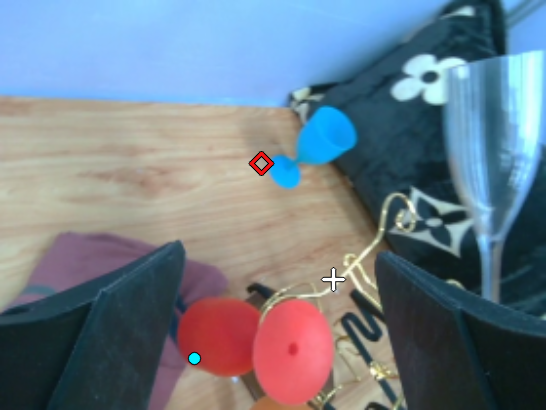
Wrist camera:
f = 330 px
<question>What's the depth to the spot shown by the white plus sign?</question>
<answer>0.654 metres</answer>
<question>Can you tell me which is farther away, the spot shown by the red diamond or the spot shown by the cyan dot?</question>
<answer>The spot shown by the red diamond</answer>
